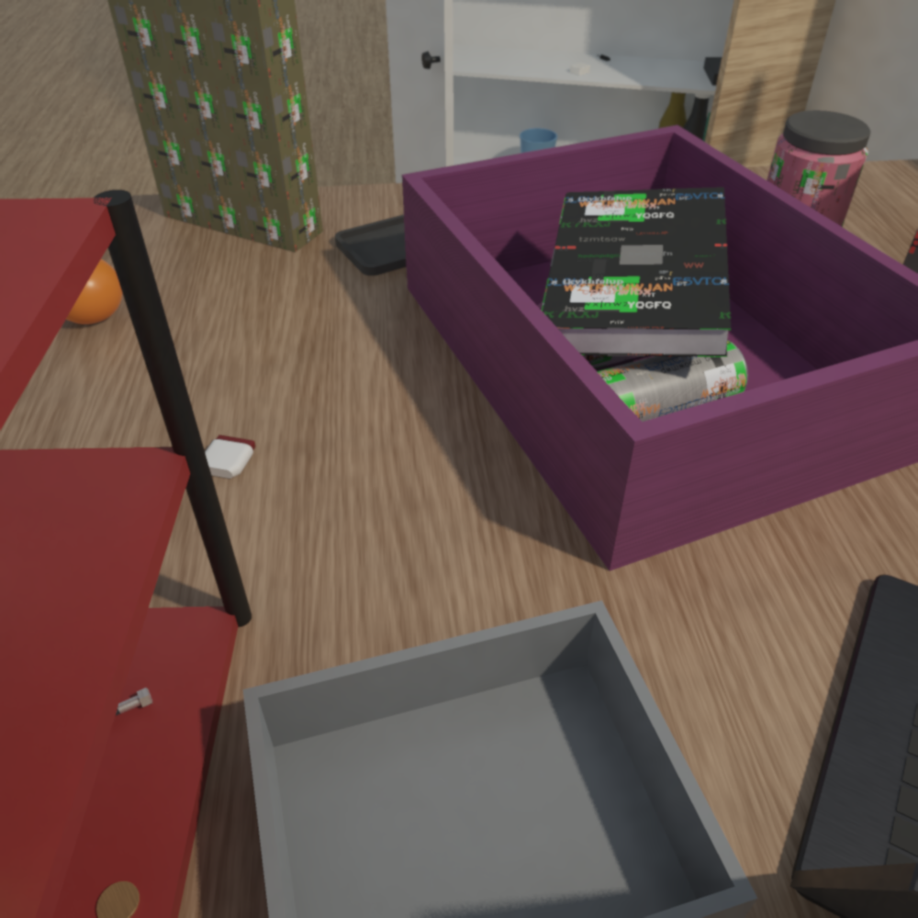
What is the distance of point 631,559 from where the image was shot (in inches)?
22.27

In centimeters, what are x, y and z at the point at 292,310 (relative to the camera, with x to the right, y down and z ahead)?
(-16.4, -14.6, 80.4)

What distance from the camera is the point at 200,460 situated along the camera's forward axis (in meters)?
0.43

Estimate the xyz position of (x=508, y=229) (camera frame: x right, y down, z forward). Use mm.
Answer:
(49, -230, 820)

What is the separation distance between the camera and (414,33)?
4.801ft

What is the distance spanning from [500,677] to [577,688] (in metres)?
0.05

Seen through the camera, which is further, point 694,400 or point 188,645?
point 694,400

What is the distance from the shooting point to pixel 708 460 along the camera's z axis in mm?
526

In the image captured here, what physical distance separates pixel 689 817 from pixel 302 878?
0.20 m

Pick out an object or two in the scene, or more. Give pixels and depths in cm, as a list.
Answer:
- book (642, 273): 65.3 cm
- coin (118, 901): 39.7 cm

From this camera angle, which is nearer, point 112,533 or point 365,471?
point 112,533

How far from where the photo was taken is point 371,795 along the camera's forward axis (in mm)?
446

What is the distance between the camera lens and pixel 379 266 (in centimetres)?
84.7

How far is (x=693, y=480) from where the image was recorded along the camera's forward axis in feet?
1.75

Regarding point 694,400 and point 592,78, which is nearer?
point 694,400

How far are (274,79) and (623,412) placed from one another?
50.6cm

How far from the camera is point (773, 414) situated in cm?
52.2

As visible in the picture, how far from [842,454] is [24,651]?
0.53 meters
